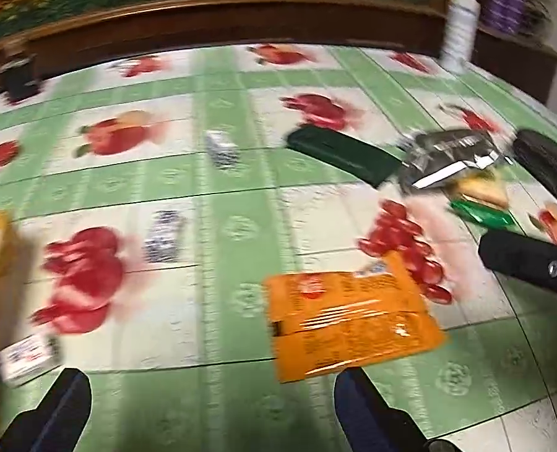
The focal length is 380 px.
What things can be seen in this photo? An orange packet, a silvery wrapper, a dark green item, a few small whitish pieces and some other small items are on a fruit-print tablecloth, with dark gripper tips at the edge.
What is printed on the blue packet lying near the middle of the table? The packet there is orange, not blue.
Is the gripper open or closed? The gripper looks open, with a wide gap between its dark tips.
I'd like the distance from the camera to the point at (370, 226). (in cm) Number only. 26.2
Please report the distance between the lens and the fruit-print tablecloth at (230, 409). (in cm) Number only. 16.5
